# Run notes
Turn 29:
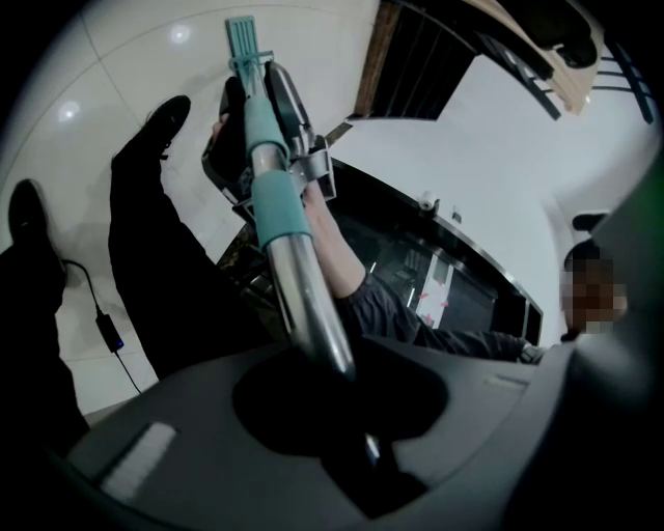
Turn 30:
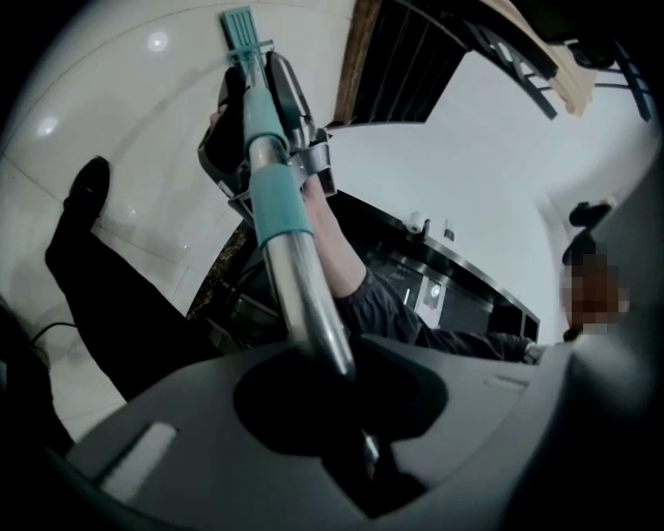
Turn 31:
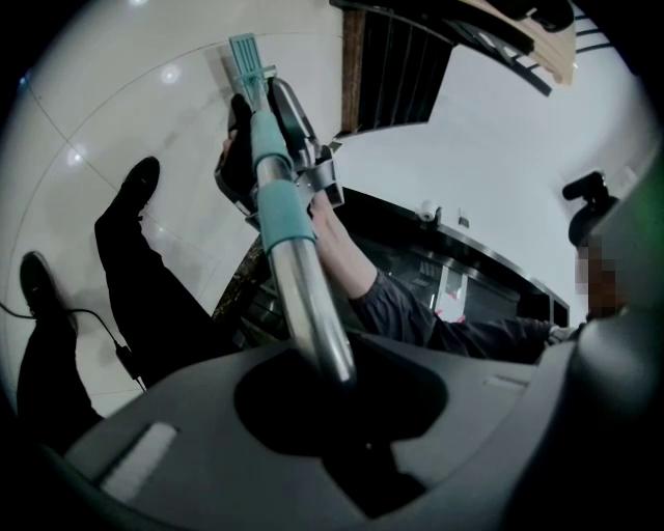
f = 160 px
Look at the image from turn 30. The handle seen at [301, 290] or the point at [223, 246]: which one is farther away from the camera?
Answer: point at [223, 246]
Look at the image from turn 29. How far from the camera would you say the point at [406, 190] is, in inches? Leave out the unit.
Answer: 40.1
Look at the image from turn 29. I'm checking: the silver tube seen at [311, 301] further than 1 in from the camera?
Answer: Yes.
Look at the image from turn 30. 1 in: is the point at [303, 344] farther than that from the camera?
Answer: Yes.
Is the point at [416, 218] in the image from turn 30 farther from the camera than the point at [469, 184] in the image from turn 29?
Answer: No.
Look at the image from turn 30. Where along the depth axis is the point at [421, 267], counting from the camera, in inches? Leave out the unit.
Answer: 42.3
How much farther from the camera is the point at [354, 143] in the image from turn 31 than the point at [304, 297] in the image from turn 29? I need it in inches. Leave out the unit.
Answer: 44.4
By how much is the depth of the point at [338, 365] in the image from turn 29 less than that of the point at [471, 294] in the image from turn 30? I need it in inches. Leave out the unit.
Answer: 38.9
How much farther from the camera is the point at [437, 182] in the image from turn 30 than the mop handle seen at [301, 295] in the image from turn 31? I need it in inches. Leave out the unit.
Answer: 38.7
